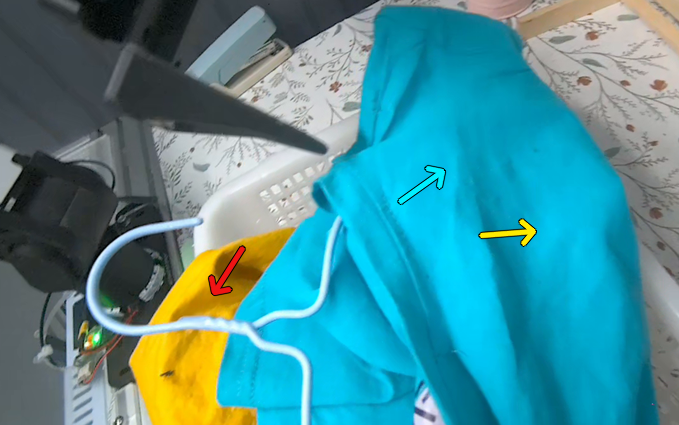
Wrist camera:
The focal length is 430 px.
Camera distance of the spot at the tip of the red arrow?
11.5 in.
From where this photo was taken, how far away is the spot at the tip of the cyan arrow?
7.5 in.
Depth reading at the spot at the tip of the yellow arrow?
7.4 in.
